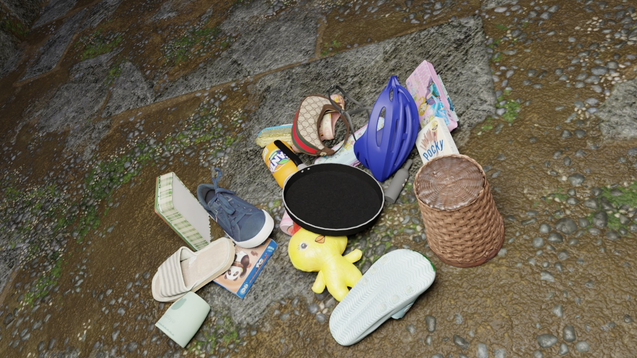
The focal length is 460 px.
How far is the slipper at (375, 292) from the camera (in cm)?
88.6
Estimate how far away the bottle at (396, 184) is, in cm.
104.6
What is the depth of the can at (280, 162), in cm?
118.1
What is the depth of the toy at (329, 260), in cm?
97.8
